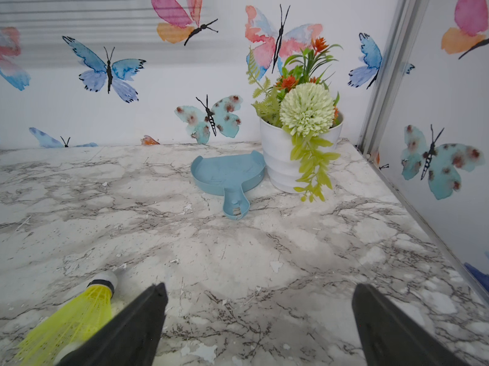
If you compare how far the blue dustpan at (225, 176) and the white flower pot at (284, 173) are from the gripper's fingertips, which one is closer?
the white flower pot
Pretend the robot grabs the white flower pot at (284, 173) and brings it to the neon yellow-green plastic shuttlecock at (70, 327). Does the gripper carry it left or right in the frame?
left
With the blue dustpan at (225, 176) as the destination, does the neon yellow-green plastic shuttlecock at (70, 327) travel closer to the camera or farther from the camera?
farther
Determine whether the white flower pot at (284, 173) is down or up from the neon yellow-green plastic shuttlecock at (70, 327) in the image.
up
